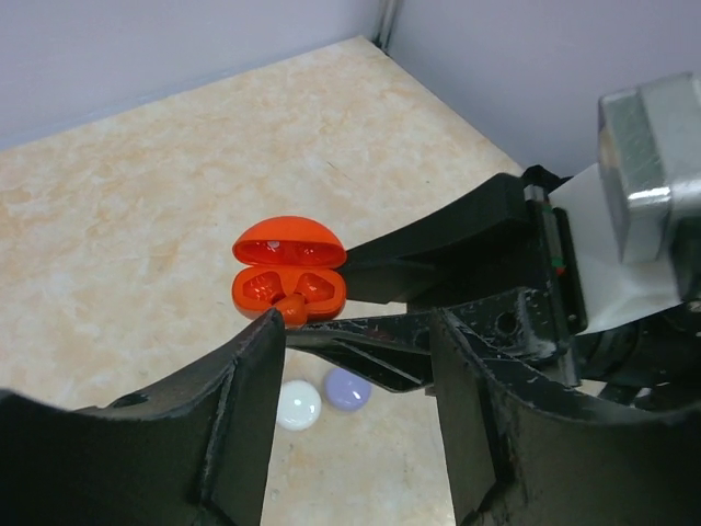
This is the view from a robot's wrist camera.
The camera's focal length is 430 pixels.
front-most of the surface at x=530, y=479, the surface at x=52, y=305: the surface at x=530, y=479
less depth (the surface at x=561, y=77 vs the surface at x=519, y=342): the surface at x=519, y=342
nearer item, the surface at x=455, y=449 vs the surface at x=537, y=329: the surface at x=455, y=449
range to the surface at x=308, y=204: 23 inches
